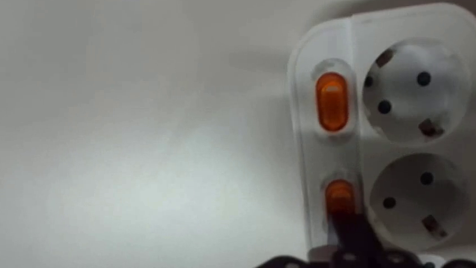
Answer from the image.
- How long is the oval orange plastic switch near (332, 91) from one end to the other? Report lengths in centimetres. No need to be exact.
- Around 2 centimeters.
- I want to know how far the oval orange plastic switch near (332, 91) is from the power strip near (389, 67). Report lengths in centimetres. No need to be exact.
- Around 3 centimeters.
- How far is the power strip from where the picture was taken? Report lengths in centimetres. No need to be exact.
- Around 16 centimeters.
- need width of the oval orange plastic switch near (332, 91)
Report lengths in centimetres. No need to be exact.
- Around 1 centimeter.
- What's the depth of the oval orange plastic switch near (332, 91) in this frame? Report lengths in centimetres. No need to be exact.
- Around 15 centimeters.
